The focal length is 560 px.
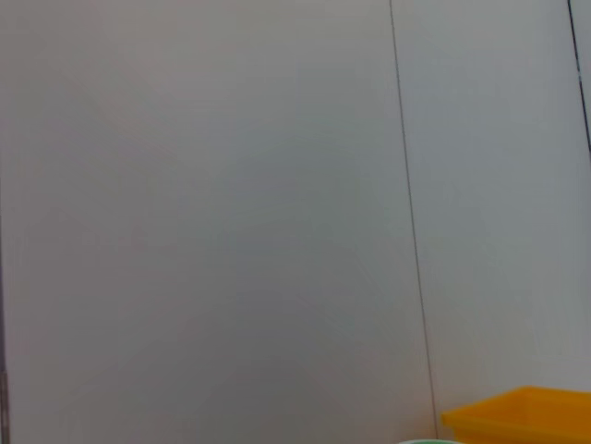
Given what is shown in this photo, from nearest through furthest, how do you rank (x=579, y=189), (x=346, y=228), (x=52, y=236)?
(x=52, y=236)
(x=346, y=228)
(x=579, y=189)

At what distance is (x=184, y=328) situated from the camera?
43.6 cm

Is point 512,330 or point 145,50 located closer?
point 145,50

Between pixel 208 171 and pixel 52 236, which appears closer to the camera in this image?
pixel 52 236

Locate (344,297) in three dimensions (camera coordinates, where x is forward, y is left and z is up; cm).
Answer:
(53.0, -5.2, -6.9)

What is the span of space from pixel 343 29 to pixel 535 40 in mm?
359

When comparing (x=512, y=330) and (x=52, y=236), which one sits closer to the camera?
(x=52, y=236)

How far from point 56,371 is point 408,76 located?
462mm

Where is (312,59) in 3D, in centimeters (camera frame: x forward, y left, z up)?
(55.0, -2.3, 16.0)

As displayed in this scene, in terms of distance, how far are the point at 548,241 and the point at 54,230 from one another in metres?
0.62

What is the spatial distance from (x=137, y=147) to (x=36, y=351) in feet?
0.53

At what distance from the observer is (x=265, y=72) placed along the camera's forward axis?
515 mm

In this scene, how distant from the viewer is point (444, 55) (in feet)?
2.19

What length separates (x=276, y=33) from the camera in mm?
528

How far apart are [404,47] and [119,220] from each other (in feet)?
1.26

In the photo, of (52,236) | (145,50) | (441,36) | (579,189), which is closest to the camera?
(52,236)

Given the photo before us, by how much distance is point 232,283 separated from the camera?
0.46m

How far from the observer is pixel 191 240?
44.9cm

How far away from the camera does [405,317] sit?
0.57 m

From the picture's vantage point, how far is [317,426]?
1.617 ft

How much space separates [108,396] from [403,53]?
0.46 m

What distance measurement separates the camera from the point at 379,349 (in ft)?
1.79

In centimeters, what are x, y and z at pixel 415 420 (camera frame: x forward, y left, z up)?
(56.2, -12.5, -19.5)
